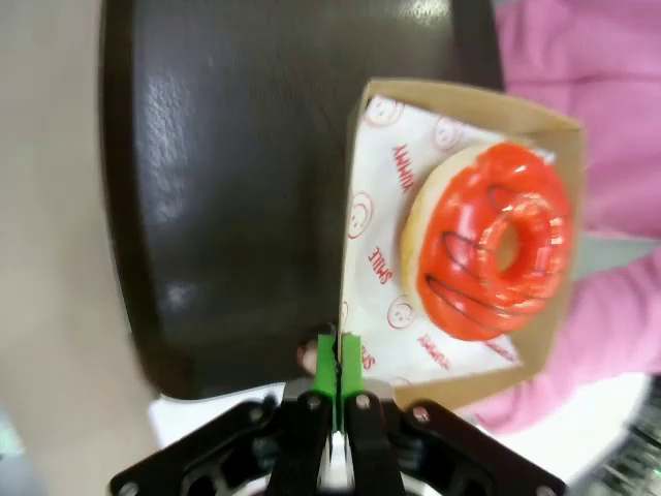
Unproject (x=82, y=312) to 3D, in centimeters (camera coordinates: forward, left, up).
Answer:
(38.1, 30.3, -6.9)

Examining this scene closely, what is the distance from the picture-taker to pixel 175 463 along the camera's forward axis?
7.7 centimetres

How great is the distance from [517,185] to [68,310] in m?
0.471

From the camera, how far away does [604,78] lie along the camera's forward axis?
1.033ft

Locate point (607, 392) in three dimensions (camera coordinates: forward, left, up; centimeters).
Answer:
(87.7, -85.9, -42.2)

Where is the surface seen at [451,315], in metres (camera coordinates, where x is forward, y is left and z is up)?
(0.166, -0.056, -0.028)

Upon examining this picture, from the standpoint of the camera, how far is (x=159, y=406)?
16.33 inches

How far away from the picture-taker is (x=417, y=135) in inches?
6.41

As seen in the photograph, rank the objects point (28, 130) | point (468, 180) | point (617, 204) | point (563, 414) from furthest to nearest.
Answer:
1. point (563, 414)
2. point (617, 204)
3. point (28, 130)
4. point (468, 180)

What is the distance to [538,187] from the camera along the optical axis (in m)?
0.154

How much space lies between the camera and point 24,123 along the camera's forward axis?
0.309 m

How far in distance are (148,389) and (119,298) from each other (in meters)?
0.129

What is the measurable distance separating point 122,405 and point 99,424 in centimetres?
5.3

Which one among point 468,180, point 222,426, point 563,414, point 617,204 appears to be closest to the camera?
point 222,426

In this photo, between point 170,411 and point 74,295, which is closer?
point 74,295

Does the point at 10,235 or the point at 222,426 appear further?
the point at 10,235

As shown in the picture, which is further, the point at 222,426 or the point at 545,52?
the point at 545,52

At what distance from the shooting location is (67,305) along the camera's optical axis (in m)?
0.373

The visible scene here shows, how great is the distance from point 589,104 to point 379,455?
453 mm

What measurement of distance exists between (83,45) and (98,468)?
58.1cm

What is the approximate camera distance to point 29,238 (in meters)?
0.340

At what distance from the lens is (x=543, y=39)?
0.363 metres
